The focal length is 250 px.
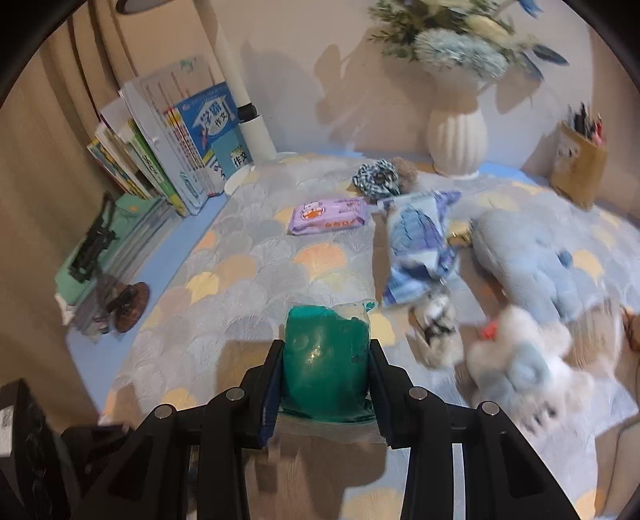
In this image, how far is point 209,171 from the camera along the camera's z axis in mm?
388

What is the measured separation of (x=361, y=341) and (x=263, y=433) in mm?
52

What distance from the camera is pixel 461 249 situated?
0.214m

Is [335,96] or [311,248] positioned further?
[335,96]

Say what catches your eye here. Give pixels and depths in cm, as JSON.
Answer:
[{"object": "green soft pack", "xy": [327, 356], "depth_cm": 9.1}, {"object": "blue plush", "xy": [528, 256], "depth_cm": 14.0}, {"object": "white plush", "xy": [523, 360], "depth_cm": 9.6}, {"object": "scallop-patterned mat", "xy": [256, 256], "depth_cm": 27.5}, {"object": "purple wipes pack", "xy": [330, 214], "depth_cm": 26.0}]

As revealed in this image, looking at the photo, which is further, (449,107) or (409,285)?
(449,107)

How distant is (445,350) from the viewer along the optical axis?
148mm

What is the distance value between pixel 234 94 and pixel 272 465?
0.499 m

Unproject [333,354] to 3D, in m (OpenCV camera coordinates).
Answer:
(0.004, 0.027, 0.091)

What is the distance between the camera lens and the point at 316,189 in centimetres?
33.1

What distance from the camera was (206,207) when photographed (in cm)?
41.7

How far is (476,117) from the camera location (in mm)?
211

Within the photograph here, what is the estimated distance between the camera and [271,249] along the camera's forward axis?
275mm

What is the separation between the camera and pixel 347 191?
31.3cm

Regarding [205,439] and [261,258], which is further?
[261,258]

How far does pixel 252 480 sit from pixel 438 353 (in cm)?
16.3

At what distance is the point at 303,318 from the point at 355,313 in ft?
0.074

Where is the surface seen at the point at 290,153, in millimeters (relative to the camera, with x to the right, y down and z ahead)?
(-61, -249, 426)
